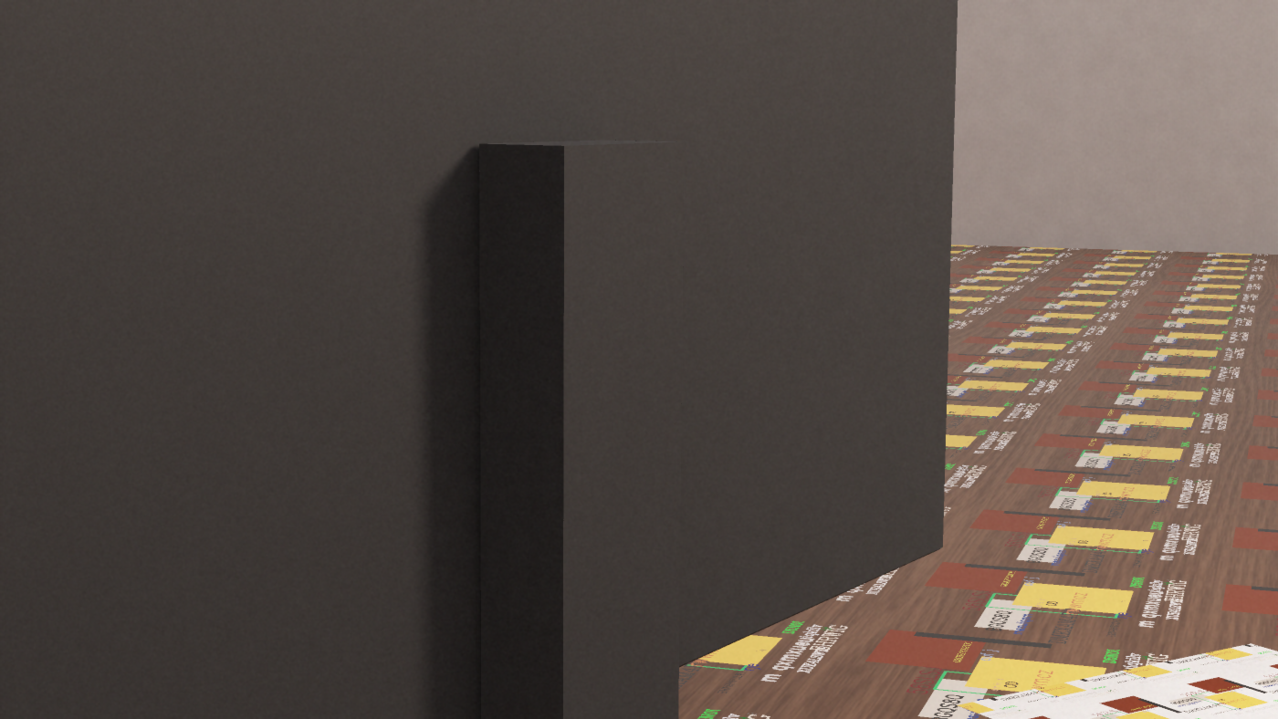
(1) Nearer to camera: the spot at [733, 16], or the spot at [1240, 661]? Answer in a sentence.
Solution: The spot at [733, 16] is nearer.
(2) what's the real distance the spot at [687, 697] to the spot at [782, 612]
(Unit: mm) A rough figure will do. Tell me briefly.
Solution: Best guess: 348 millimeters.
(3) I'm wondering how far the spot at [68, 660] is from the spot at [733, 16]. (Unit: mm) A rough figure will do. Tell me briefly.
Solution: roughly 291 millimeters
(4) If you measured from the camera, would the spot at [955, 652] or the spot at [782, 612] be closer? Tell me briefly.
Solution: the spot at [782, 612]
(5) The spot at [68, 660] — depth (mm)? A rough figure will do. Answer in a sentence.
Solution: I'd say 395 millimeters.
